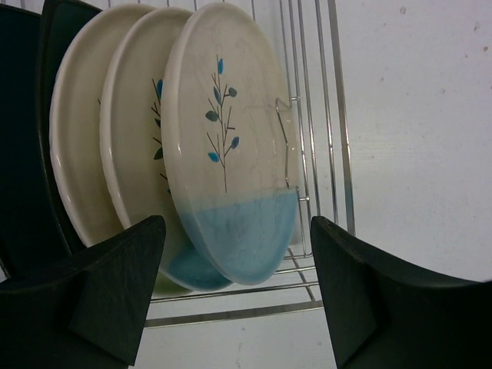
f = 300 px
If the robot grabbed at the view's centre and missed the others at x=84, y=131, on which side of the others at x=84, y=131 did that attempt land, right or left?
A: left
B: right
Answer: B: right
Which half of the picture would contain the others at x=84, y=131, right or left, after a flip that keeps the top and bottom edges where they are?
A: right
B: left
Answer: A: right
